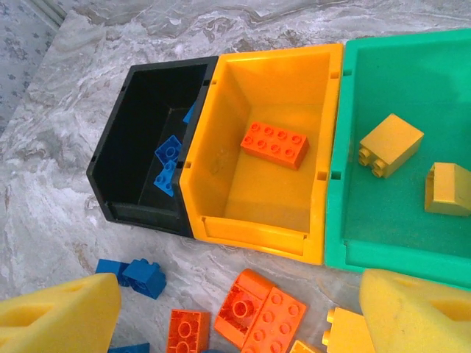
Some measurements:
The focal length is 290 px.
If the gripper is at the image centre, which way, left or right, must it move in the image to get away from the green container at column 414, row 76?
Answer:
left
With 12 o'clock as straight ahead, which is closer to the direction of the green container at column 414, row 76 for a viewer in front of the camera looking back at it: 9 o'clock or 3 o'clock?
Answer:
9 o'clock
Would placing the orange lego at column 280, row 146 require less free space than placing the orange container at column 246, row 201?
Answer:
yes
